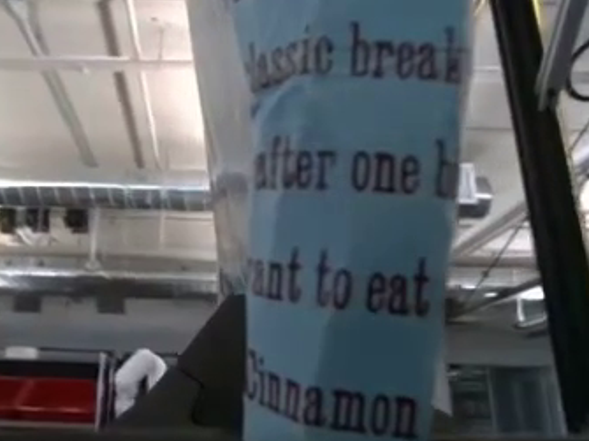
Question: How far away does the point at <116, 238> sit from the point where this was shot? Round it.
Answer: Close to 467 centimetres.

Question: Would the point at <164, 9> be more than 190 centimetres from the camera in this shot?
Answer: Yep

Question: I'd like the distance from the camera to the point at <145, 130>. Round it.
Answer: Somewhere near 367 centimetres.

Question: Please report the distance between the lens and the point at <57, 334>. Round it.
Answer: 450 centimetres.

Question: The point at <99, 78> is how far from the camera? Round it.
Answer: Approximately 321 centimetres.

